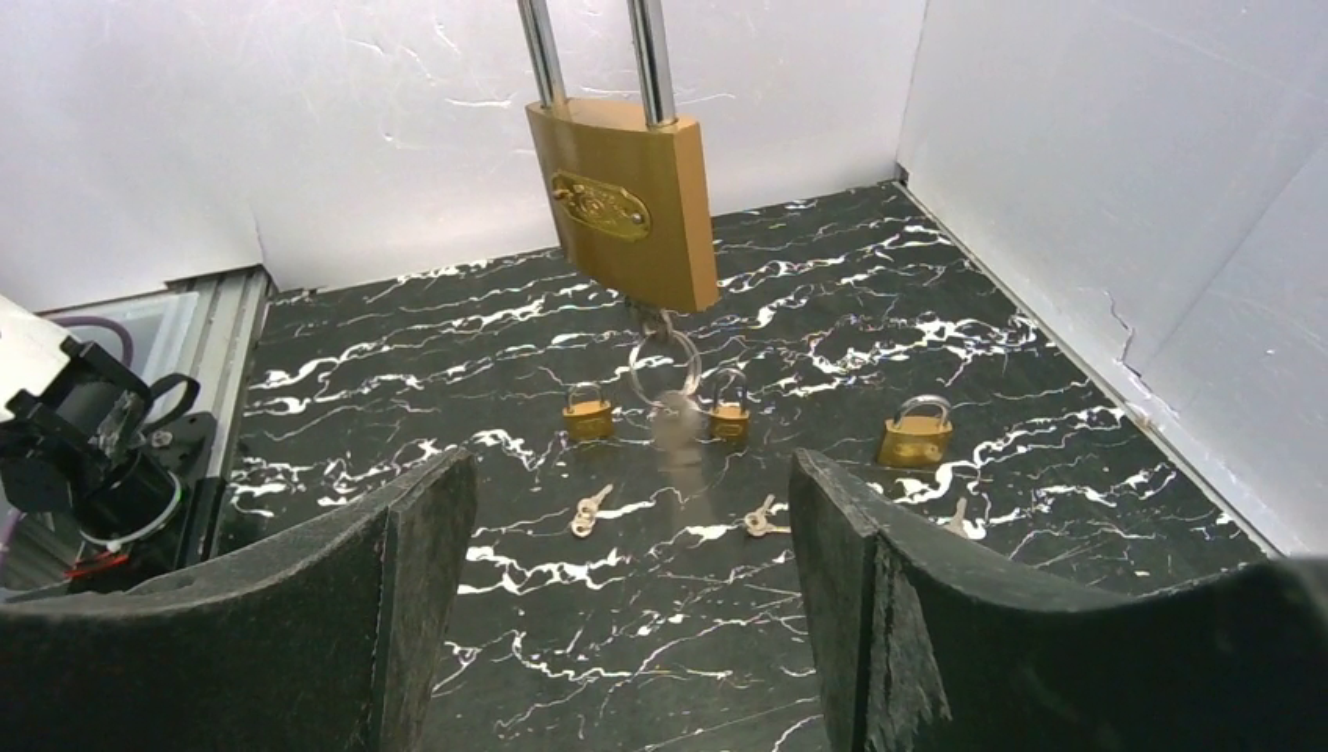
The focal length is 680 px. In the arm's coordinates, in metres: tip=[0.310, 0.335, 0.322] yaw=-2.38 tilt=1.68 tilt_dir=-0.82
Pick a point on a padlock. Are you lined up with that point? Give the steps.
Padlock: pixel (622, 196)
Going straight down, the gripper lands: below the picture
Offset right in the picture: about 0.000 m
Offset up in the picture: about 0.049 m
Picture right, in the arm's axes = (cos(yaw), sin(yaw)) = (cos(-2.38), sin(-2.38)) = (-0.724, -0.690)
Picture up, in the arm's axes = (-sin(yaw), cos(yaw)) = (0.690, -0.724)
Move = offset right * picture right + offset up * picture up = 0.000 * (-0.724, -0.690) + 0.049 * (0.690, -0.724) = (0.034, -0.035) m
Goal = tip + move = (0.310, 0.335) + (0.034, -0.035) = (0.344, 0.300) m
Distance to move = sqrt(0.034^2 + (-0.035)^2) = 0.049 m
Lined up (within 0.02 m)? 0.049 >= 0.02, so no
